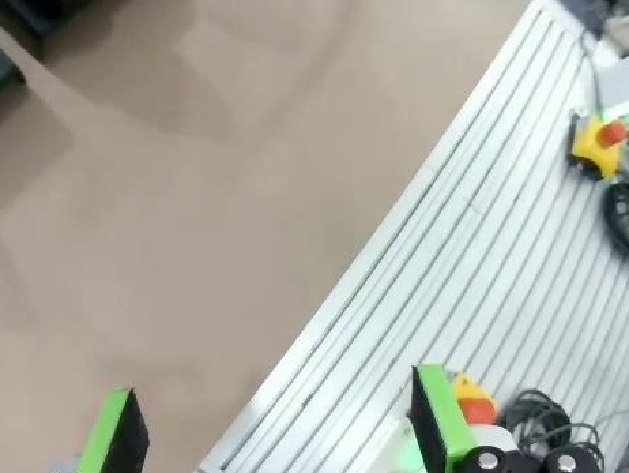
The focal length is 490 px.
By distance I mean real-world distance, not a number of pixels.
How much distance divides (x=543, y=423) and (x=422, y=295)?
265mm

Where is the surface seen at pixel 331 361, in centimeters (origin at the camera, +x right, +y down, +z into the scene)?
(2.2, 15.0, 58.0)

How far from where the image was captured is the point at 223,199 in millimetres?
439

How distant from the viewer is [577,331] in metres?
0.69

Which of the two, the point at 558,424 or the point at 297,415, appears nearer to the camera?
the point at 297,415

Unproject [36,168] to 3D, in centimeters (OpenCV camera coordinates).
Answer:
(-25.1, -6.4, 39.6)

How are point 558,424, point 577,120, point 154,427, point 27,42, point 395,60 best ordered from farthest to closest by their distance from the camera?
1. point 577,120
2. point 558,424
3. point 395,60
4. point 27,42
5. point 154,427

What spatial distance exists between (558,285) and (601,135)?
0.818 ft

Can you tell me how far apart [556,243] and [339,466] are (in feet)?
1.52

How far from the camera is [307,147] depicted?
0.47m

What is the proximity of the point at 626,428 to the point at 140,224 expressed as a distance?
2.681 ft

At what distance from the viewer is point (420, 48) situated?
0.54 m

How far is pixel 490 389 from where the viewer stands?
0.63 metres

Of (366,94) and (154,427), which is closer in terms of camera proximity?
(154,427)

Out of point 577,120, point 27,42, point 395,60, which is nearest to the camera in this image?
point 27,42

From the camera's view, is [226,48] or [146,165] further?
[226,48]

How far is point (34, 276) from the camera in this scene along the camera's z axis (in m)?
0.38

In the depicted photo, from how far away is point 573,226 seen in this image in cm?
72.6

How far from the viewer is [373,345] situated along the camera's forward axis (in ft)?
1.96

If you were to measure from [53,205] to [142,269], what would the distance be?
0.10m

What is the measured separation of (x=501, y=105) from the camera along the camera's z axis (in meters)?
0.73

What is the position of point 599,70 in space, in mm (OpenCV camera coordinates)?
(556, -320, 809)

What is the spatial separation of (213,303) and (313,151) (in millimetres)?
173
